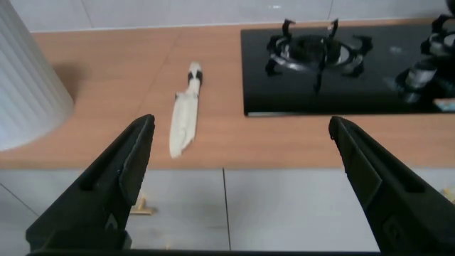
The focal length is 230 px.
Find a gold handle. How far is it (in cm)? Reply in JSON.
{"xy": [143, 210], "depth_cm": 43.5}
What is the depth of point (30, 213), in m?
0.49
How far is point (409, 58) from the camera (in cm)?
53.3
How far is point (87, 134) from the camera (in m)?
0.39
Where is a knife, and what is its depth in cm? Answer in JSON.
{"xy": [187, 99], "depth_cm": 42.7}
